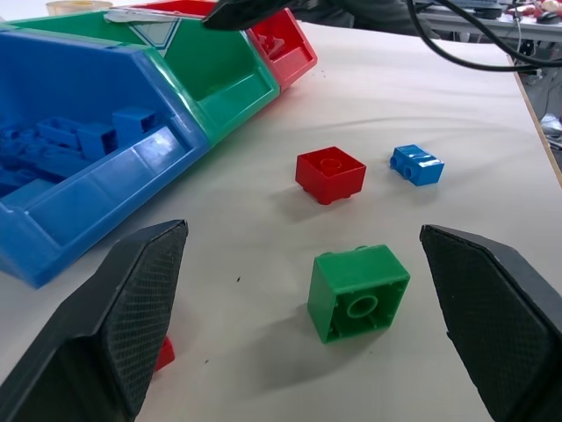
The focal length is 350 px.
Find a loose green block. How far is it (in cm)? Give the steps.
Position in the image: (358, 291)
Endpoints: (307, 303), (409, 277)
Size in pixels = √((409 − 307)² + (303 − 277)²) = 105 px
True size ≈ 4.3 cm
Depth = focal length × true size / size in pixels = 350 × 4.3 / 105 = 14.3 cm
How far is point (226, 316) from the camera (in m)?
0.150
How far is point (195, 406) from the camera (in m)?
0.119
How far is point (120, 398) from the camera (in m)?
0.064
